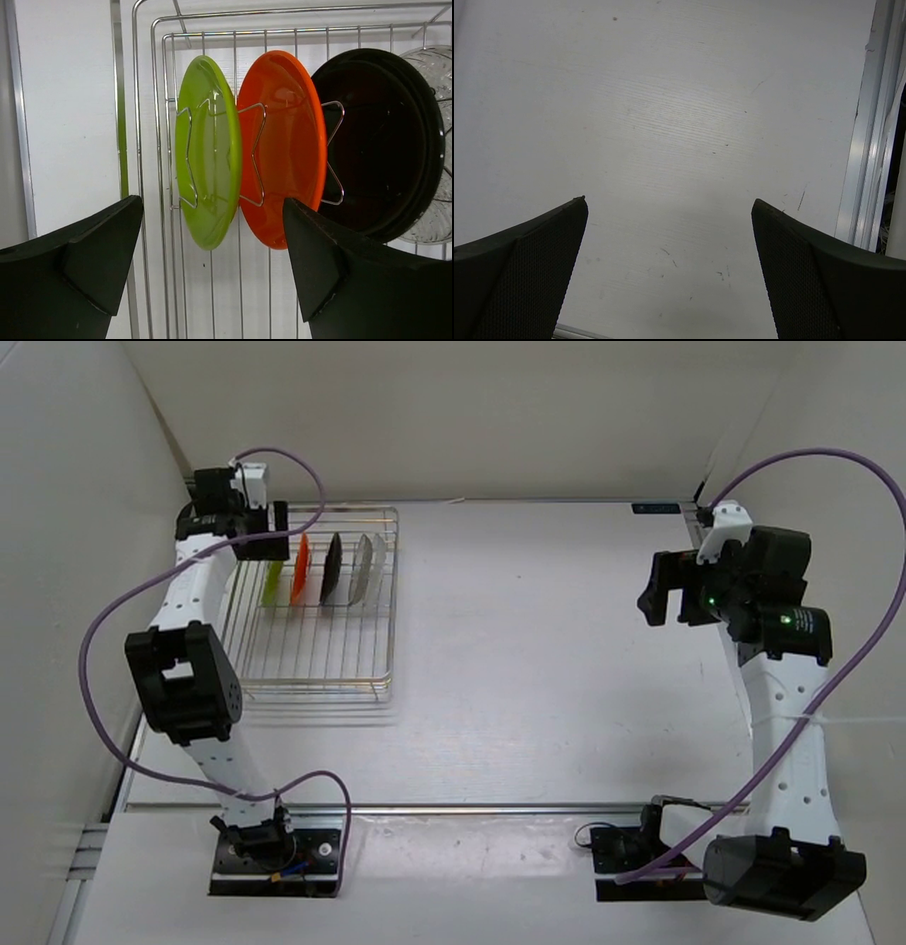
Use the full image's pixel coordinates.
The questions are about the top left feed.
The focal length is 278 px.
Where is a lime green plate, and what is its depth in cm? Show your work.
Location: (208, 152)
Opposite edges: (208, 56), (208, 250)
Apparent size = 250 - 56 = 194 px
Actual size ~ 13.5 cm
Distance from the camera = focal length * actual size / apparent size = 278 * 13.5 / 194 = 19.3 cm
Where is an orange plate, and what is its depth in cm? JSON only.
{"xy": [282, 148], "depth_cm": 19.6}
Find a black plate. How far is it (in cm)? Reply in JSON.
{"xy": [381, 141], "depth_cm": 18.9}
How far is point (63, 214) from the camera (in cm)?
31.6
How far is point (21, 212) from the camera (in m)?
0.325
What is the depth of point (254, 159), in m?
0.232
